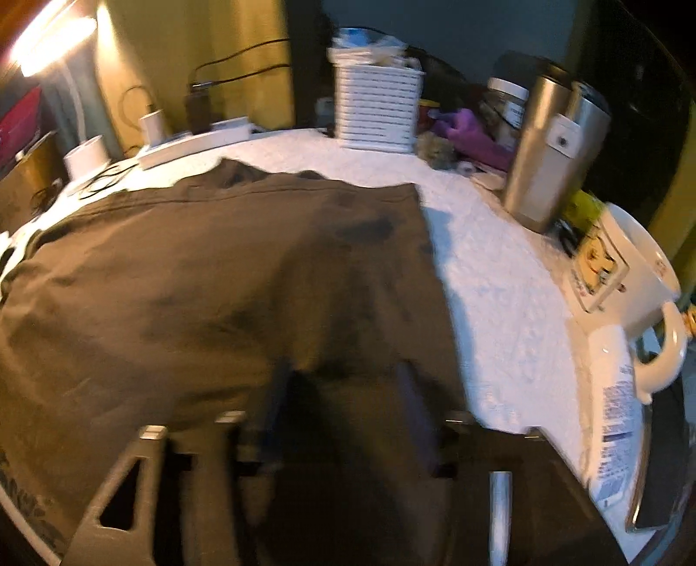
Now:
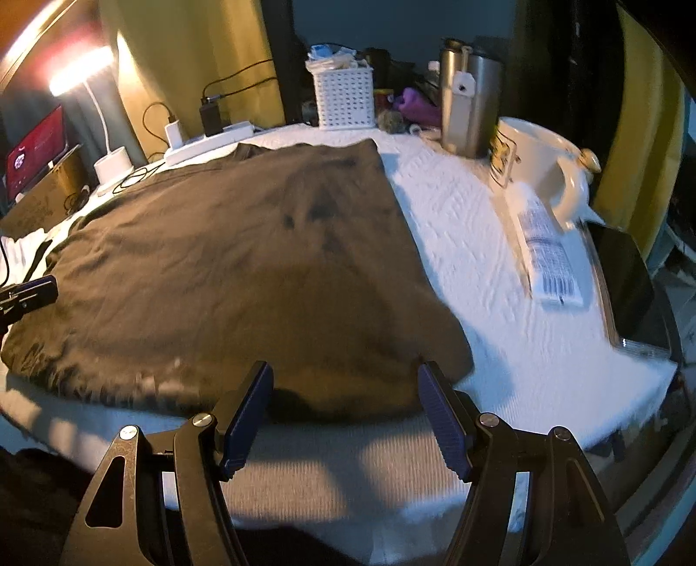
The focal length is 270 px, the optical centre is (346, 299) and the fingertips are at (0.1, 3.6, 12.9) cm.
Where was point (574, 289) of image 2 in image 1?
[622, 486]
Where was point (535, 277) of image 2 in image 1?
[595, 485]
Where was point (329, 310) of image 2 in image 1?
out of view
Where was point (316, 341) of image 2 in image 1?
out of view
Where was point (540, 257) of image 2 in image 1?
[609, 459]
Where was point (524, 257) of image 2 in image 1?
[592, 450]
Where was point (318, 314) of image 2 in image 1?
out of view
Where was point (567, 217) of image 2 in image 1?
[649, 385]
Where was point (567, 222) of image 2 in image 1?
[647, 393]
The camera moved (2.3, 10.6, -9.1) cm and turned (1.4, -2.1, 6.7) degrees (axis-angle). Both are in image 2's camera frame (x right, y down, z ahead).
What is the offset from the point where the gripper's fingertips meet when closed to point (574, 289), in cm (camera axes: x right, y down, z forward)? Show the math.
Same point in image 1: (622, 486)
Lens distortion: too large to triangulate
Estimated depth ≈ 14.5 cm
Right of the camera ≈ 16.8 cm
Down from the camera ≈ -0.7 cm
Offset = (right, down, depth) − fingertips = (16.8, -0.7, 14.5) − (0.1, 3.6, 12.9) = (16.7, -4.3, 1.6) cm
Between the fingers? no
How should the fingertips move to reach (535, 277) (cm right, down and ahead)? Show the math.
Same point in image 1: (595, 485)
Lens distortion: too large to triangulate
Estimated depth ≈ 15.2 cm
Right of the camera ≈ 13.0 cm
Down from the camera ≈ -1.5 cm
Offset = (right, down, depth) − fingertips = (13.0, -1.5, 15.2) − (0.1, 3.6, 12.9) = (12.9, -5.1, 2.3) cm
Between the fingers? no
